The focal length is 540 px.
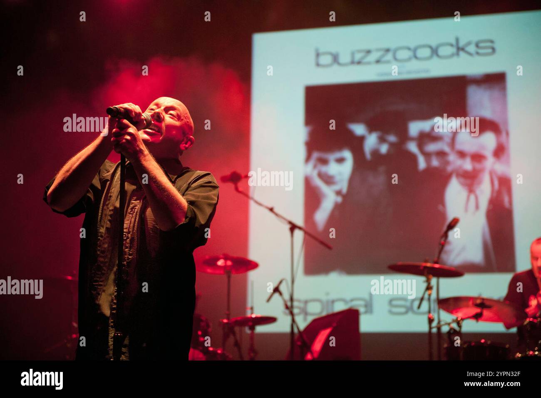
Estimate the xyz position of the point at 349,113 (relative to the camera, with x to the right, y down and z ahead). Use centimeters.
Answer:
(66, -72, 454)

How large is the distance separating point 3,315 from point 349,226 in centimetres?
303

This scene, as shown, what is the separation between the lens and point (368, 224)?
14.4 ft

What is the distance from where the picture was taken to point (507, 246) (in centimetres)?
422

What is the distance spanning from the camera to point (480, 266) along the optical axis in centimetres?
423

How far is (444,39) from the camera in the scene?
4.43 metres

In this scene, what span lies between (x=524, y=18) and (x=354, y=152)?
1720mm

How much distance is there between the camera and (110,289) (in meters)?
1.69

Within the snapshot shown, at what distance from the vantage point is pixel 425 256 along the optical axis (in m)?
4.36

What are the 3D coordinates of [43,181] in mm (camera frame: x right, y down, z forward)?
(-1878, -141, 4500)

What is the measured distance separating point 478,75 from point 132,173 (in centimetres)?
341

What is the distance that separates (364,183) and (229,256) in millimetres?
1243

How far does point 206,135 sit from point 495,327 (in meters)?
2.89

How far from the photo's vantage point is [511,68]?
14.3ft

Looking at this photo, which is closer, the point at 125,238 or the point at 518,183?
the point at 125,238

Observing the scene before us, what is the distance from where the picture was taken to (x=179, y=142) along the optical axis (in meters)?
2.04

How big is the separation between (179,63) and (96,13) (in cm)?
82

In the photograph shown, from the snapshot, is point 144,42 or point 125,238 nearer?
point 125,238

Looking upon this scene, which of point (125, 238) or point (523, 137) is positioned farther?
point (523, 137)

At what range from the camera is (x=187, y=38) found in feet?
15.6

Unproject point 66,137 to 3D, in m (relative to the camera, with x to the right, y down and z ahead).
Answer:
(-1.73, -0.52, 4.62)
